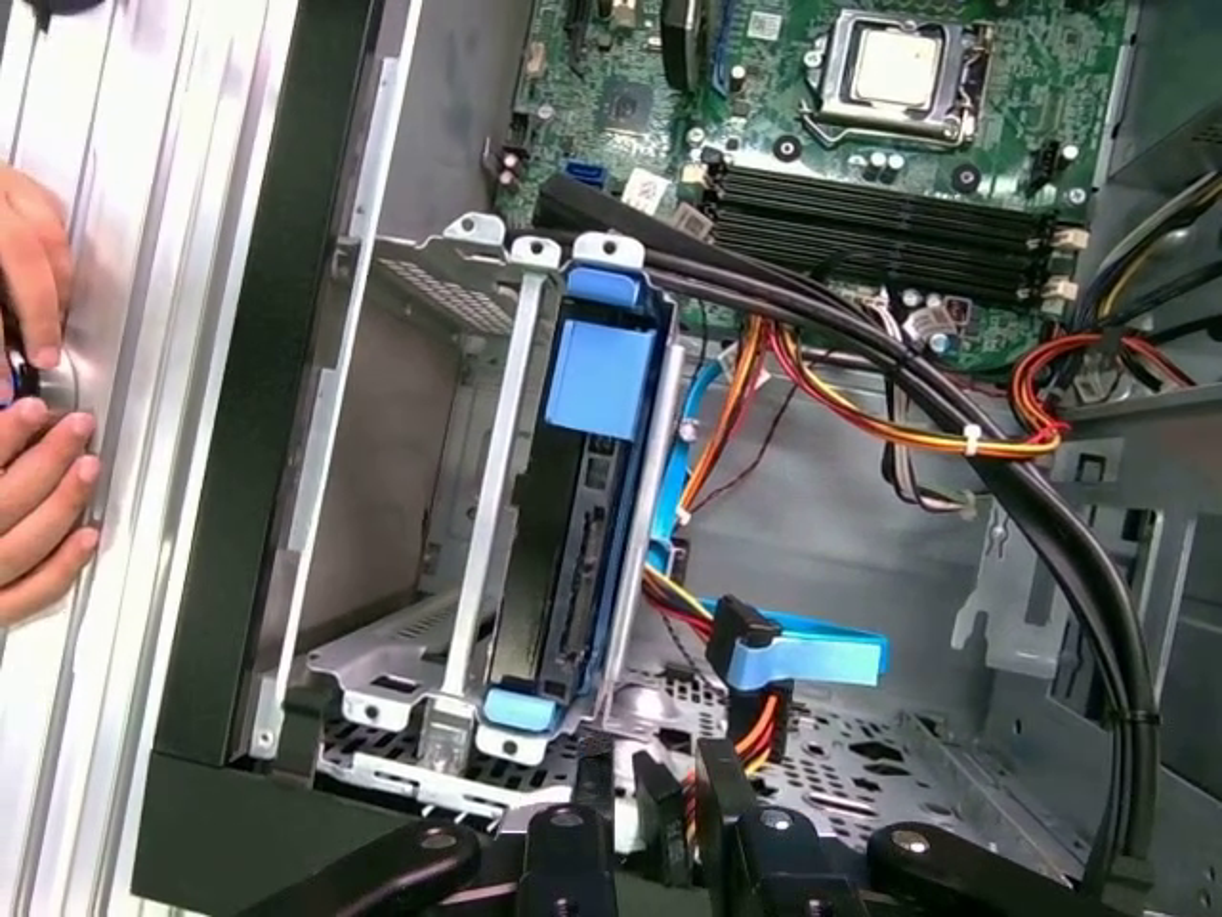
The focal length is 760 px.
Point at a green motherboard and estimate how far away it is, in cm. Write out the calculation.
Pixel: (596, 104)
Opposite edges: (516, 112), (1106, 112)
Size in pixels = 1106 − 516 = 590 px
True size ≈ 24.5 cm
Depth = focal length × true size ÷ size in pixels = 760 × 24.5 ÷ 590 = 31.6 cm
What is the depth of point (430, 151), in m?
0.264
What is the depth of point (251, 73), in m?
0.365
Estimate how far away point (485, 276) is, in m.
0.218
